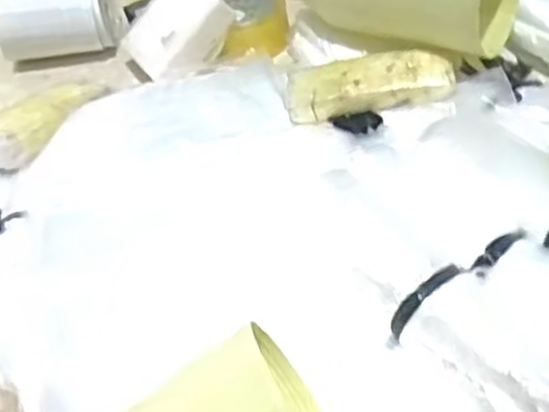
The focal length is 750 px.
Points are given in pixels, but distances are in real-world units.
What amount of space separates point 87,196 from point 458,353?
37.9 centimetres

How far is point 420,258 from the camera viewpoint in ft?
1.921

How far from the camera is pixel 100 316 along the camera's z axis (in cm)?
62.3

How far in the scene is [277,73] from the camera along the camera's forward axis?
84.0 centimetres

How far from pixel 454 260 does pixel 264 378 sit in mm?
251

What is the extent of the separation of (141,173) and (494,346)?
0.378 meters

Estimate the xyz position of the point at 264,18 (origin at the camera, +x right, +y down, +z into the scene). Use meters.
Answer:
(-0.009, -0.227, 0.930)

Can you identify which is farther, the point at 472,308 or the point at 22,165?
the point at 22,165

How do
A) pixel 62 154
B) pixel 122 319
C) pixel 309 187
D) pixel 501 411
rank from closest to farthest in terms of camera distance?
pixel 501 411 → pixel 122 319 → pixel 309 187 → pixel 62 154

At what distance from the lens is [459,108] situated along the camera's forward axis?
74.0 cm

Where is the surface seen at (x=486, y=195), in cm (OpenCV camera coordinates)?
(19.1, -1.0, 65.2)

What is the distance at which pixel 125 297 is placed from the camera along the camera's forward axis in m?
0.633

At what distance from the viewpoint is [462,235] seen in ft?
2.054

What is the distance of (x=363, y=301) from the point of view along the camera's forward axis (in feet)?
1.930

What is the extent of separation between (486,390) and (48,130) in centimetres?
50.8

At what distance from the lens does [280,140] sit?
30.12 inches

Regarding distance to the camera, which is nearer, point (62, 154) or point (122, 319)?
point (122, 319)

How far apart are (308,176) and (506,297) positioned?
217 millimetres

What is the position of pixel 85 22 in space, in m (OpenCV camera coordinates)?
(-0.214, -0.210, 0.914)

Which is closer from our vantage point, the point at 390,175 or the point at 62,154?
the point at 390,175

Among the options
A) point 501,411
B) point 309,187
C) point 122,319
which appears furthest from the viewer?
point 309,187

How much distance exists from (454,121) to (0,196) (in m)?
0.440

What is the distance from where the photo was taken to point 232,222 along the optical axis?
2.209 feet
